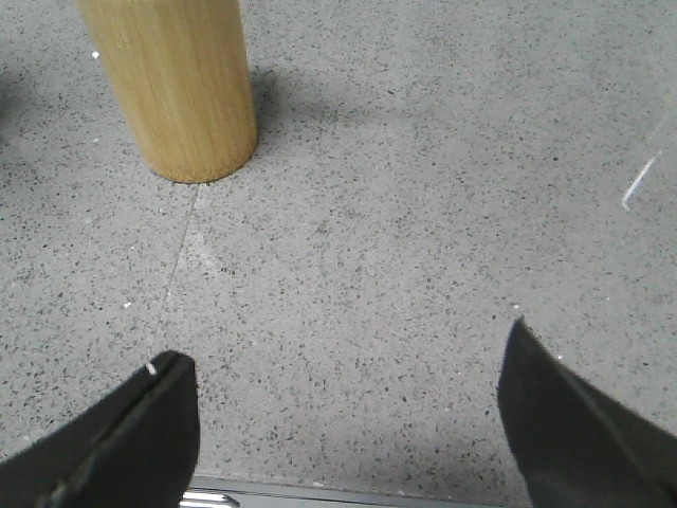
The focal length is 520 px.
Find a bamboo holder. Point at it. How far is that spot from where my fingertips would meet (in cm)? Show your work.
Where the fingertips would meet: at (348, 384), depth ≈ 11.7 cm
Bamboo holder: at (172, 53), depth ≈ 26.1 cm
Forward = object depth - fingertip depth = 26.1 - 11.7 = 14.4 cm
Right of the fingertips ≈ -8.4 cm
Down from the fingertips ≈ -12.5 cm
Distance = √(forward² + right² + down²) = √(14.4² + (-8.4)² + (-12.5)²) = 20.8 cm
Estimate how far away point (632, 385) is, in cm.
27.4
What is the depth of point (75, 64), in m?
0.409
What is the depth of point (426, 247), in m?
0.319
